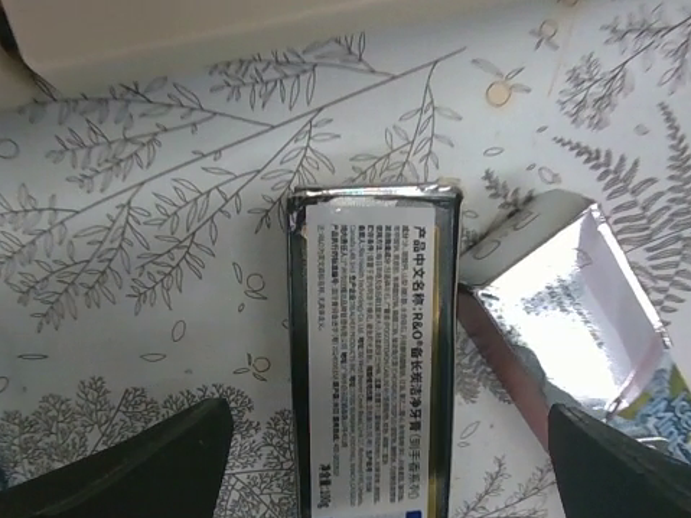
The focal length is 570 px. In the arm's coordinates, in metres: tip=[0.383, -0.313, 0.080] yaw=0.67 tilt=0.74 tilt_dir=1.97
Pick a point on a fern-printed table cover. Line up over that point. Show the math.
Fern-printed table cover: pixel (113, 253)
Going straight down, the gripper lands at: (374, 397)
Error right in the picture: about -0.077 m
Error up in the picture: about 0.042 m
Picture right, in the arm's axes = (cos(yaw), sin(yaw)) = (cos(0.67), sin(0.67)) = (0.784, 0.621)
Picture up, in the arm's axes = (-sin(yaw), cos(yaw)) = (-0.621, 0.784)
Move = error right * picture right + error up * picture up = -0.077 * (0.784, 0.621) + 0.042 * (-0.621, 0.784) = (-0.086, -0.015) m
Target = tip + move = (0.383, -0.313) + (-0.086, -0.015) = (0.297, -0.328) m
Length of the move = sqrt((-0.086)^2 + (-0.015)^2) = 0.087 m
Lined up to begin with (within 0.02 m)? 0.087 >= 0.02, so no
